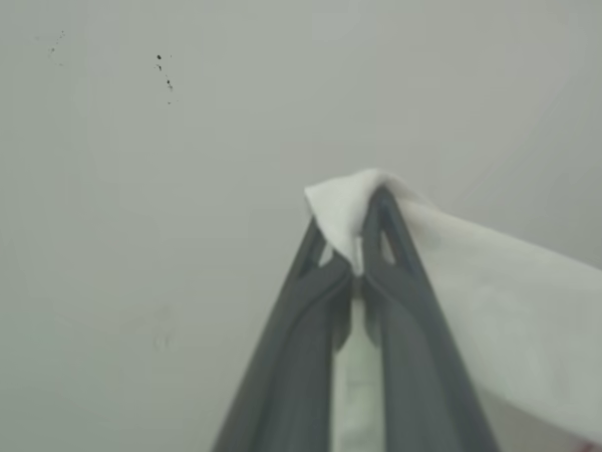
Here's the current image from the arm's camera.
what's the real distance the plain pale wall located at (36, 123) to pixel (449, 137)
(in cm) Around 44.2cm, point to point.
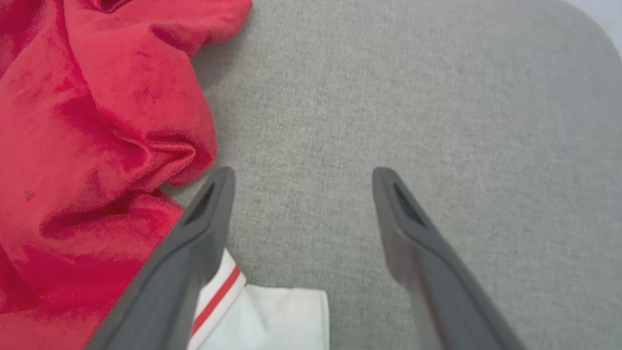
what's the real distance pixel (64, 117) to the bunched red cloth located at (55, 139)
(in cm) Around 1.2cm, point to point.
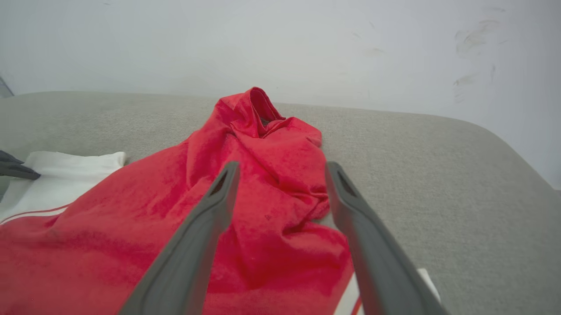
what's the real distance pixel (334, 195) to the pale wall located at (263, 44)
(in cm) Around 51.0cm, point to point.
